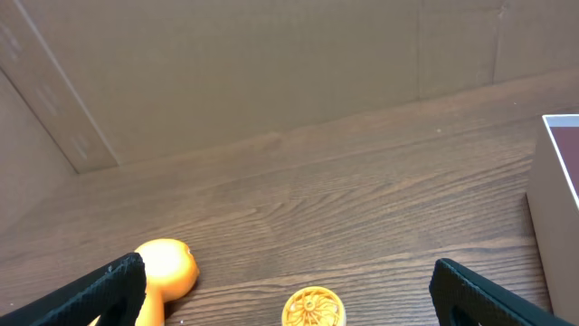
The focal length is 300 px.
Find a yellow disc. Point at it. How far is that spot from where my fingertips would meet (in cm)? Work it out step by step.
Where the fingertips would meet: pixel (288, 268), depth ≈ 9.5 cm
Yellow disc: pixel (314, 306), depth ≈ 23.7 cm
Forward = object depth − fingertip depth = 23.7 − 9.5 = 14.2 cm
Right of the fingertips ≈ 2.0 cm
Down from the fingertips ≈ 8.2 cm
Straight-line distance = √(forward² + right² + down²) = √(14.2² + 2.0² + 8.2²) = 16.5 cm
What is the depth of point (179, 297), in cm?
29.5
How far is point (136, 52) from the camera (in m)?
0.530
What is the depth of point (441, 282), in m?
0.090
